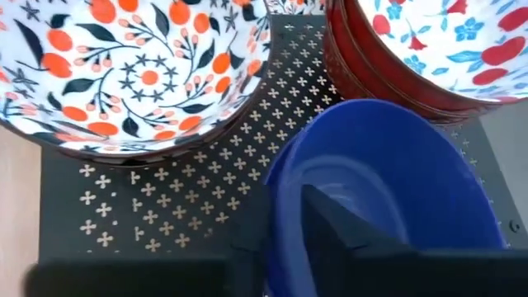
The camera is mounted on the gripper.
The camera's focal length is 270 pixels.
Does the blue mini bowl at <369, 153> lie left or right of the jaws?
a) right
b) left

a

you're the gripper. is the white floral mini bowl at <455, 38> less than 94 millimeters from your fingertips?
a) No
b) Yes

a

With 60 millimeters more along my pointing direction, would I still be short of the blue mini bowl at <369, 153>?
a) No
b) Yes

a

